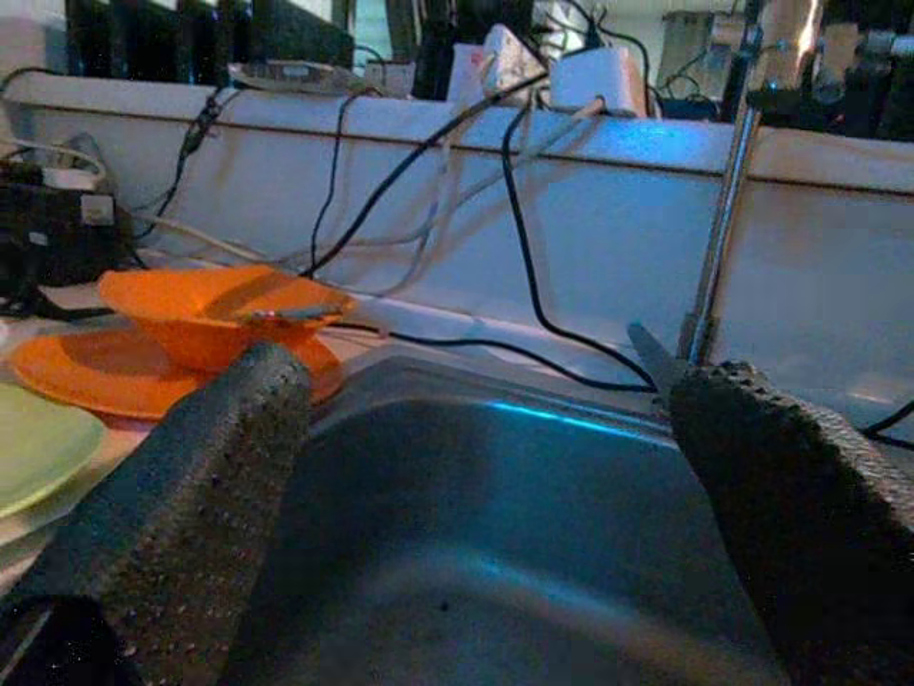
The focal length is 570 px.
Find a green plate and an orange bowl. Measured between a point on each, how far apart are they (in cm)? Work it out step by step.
Green plate: at (49, 439), depth: about 30.7 cm
Orange bowl: at (176, 293), depth: about 50.4 cm
Gap across the image: about 9.7 cm
Depth gap = 50.4 - 30.7 = 19.7 cm
Straight-line distance = sqrt(gap across the image^2 + depth gap^2) = sqrt(9.7^2 + 19.7^2) = 22.0 cm
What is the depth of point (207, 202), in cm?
66.0
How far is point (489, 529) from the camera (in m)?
0.484
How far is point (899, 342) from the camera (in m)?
0.435
